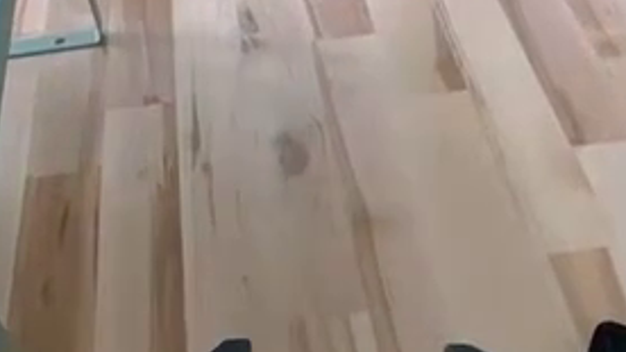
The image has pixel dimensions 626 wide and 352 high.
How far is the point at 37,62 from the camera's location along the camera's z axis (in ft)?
1.592

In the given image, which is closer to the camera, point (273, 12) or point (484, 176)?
point (484, 176)

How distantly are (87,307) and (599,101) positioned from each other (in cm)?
31.5

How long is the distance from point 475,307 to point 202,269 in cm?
13.6

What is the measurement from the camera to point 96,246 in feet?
1.247

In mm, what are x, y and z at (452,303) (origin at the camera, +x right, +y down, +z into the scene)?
(67, 61, 352)

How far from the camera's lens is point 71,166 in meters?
0.421

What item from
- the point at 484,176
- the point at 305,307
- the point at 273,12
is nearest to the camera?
the point at 305,307

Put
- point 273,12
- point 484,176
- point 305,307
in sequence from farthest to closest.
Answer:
point 273,12, point 484,176, point 305,307

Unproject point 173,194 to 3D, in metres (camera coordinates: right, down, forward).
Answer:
(-0.077, 0.010, 0.404)

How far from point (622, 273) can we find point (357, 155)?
0.152 metres

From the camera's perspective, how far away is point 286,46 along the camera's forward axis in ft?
1.603

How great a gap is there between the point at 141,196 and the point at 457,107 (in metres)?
0.191

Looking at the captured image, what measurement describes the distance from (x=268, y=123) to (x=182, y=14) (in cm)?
12.6

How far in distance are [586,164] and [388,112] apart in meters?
0.115

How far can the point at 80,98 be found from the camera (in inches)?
18.09

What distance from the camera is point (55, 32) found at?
505mm

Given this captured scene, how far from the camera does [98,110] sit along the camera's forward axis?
452 mm

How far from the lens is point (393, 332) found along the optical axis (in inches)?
13.44

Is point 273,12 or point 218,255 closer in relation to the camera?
point 218,255

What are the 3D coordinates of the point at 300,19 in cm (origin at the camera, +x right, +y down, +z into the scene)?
(-0.9, -10.4, 50.7)

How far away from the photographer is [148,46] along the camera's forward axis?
49.3 centimetres

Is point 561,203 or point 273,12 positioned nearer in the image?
point 561,203
